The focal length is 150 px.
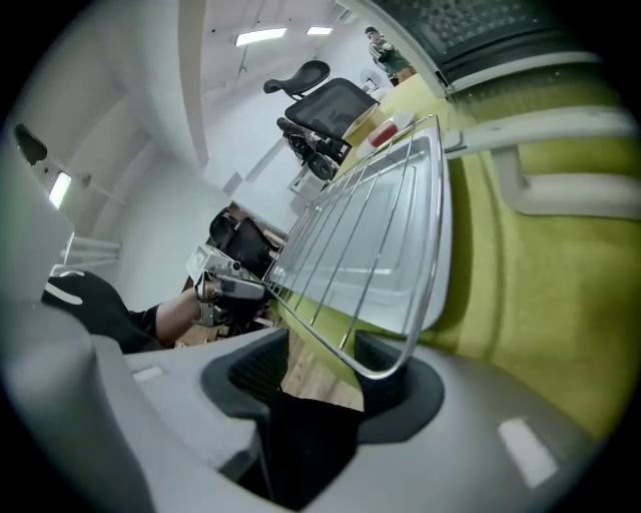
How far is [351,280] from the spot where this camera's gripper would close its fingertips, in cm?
6.0

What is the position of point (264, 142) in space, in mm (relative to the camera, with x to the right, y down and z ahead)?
(-1094, -2195, 2393)

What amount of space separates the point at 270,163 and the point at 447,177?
3158mm

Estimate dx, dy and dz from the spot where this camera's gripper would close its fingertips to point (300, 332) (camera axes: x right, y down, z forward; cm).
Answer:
(-2.0, 4.4, 7.6)

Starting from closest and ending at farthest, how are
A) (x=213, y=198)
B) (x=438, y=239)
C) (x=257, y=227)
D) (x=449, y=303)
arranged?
(x=449, y=303), (x=438, y=239), (x=257, y=227), (x=213, y=198)

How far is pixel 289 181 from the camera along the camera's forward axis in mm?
2745

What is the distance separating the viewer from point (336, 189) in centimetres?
29.3

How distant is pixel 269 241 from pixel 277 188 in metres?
1.721

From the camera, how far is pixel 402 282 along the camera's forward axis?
0.323 feet

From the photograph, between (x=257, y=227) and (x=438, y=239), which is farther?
(x=257, y=227)

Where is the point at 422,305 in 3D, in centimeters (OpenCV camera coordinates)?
(6.3, 3.0, 8.3)

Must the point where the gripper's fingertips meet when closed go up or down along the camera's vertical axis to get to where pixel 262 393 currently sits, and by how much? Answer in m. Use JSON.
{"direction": "down", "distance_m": 0.020}

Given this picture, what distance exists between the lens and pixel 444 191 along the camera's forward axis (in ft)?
0.281

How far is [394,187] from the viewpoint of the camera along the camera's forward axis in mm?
160

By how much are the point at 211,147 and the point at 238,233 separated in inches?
88.67

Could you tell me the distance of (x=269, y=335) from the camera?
0.082 meters

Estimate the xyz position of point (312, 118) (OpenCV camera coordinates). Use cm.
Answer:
(-3.2, -48.8, 42.2)

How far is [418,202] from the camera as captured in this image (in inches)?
4.74

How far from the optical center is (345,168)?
1.154 ft

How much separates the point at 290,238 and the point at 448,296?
1.039ft

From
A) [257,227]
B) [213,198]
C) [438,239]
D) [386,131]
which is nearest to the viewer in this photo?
[438,239]

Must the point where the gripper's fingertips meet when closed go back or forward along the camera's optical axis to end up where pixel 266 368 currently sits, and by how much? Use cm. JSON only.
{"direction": "back", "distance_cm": 3.7}

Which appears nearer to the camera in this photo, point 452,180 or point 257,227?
point 452,180

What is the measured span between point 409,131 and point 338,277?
0.269 m

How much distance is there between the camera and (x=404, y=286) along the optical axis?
0.314 feet

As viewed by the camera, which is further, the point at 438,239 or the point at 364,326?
the point at 364,326

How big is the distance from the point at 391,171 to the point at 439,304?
0.186 metres
